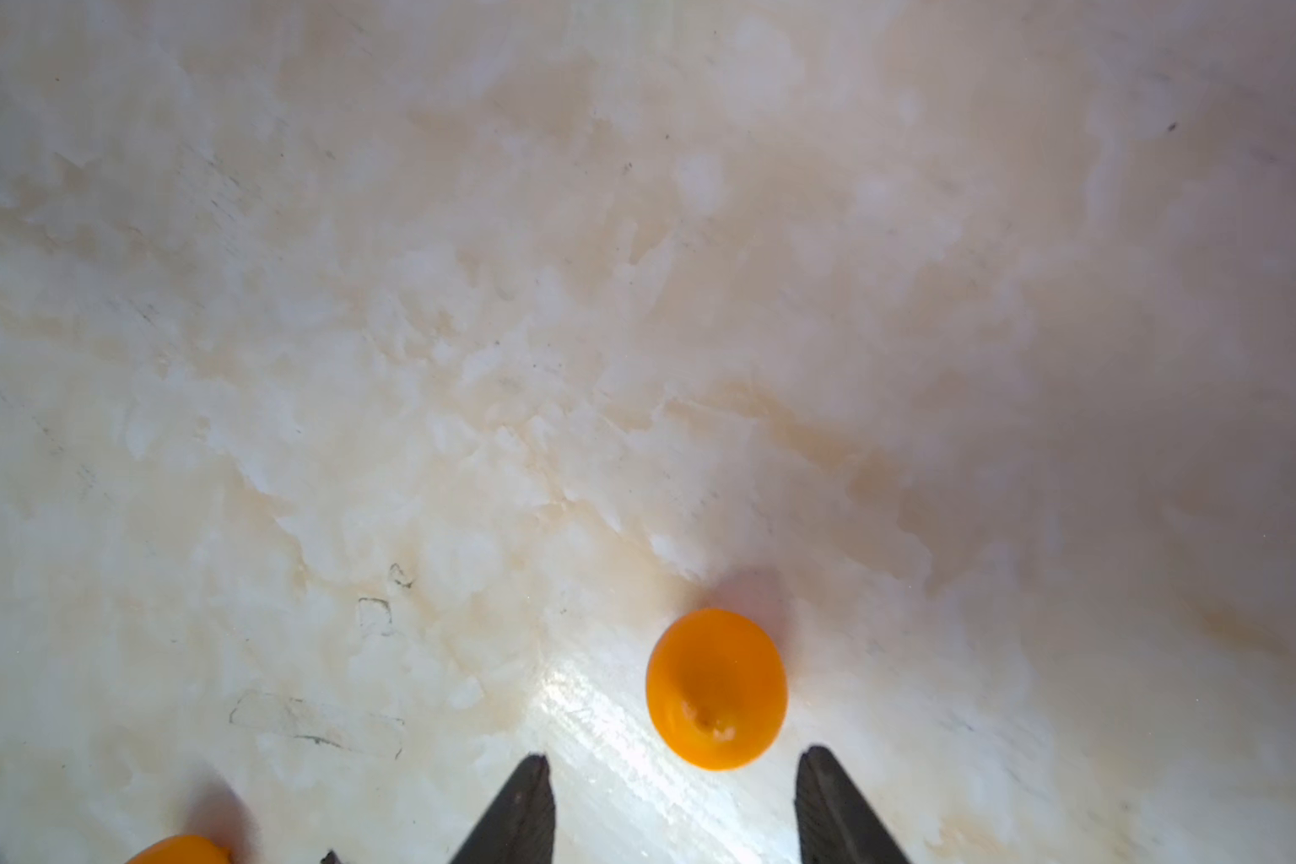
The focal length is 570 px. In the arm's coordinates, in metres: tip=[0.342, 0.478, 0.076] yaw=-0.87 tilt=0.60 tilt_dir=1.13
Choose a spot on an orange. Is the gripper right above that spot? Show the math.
Orange: pixel (715, 677)
Spot straight below the gripper: (705, 720)
Gap right in the picture ≈ 0.002 m
Gap up in the picture ≈ 0.007 m
Picture right, in the arm's axes = (cos(yaw), sin(yaw)) = (cos(-0.87), sin(-0.87)) = (0.645, -0.764)
Picture up, in the arm's axes = (-sin(yaw), cos(yaw)) = (0.764, 0.645)
Move = gap right · picture right + gap up · picture up = 0.002 · (0.645, -0.764) + 0.007 · (0.764, 0.645) = (0.007, 0.003) m
Target = tip + move = (0.342, 0.478) + (0.007, 0.003) = (0.349, 0.481) m
Distance to move = √(0.007² + 0.003²) = 0.008 m
Lined up (within 0.02 m)? 0.008 < 0.02, so yes
